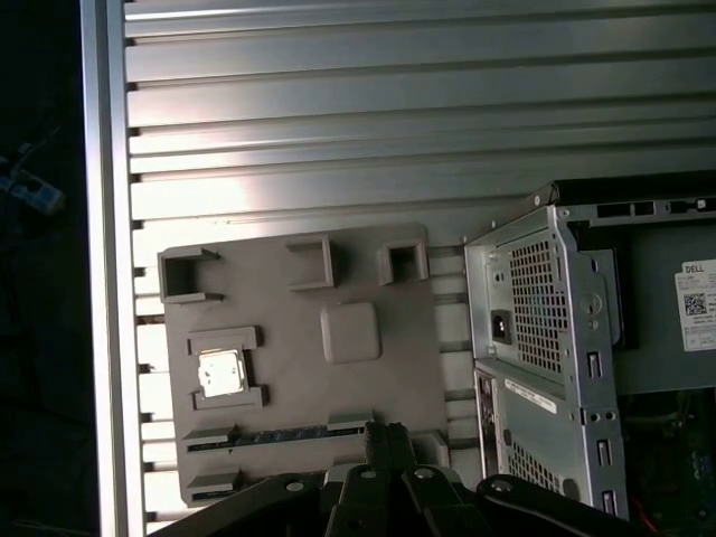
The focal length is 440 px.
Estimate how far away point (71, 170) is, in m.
1.180
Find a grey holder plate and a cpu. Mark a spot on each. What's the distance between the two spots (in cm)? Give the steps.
Grey holder plate: pixel (369, 385), depth ≈ 35.7 cm
Cpu: pixel (222, 374), depth ≈ 34.3 cm
Difference across the image ≈ 11.6 cm
Depth difference = 35.7 - 34.3 = 1.4 cm
Distance = √(difference across the image² + depth difference²) = √(11.6² + 1.4²) = 11.7 cm
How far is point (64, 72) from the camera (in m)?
1.200
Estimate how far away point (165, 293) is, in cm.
32.0
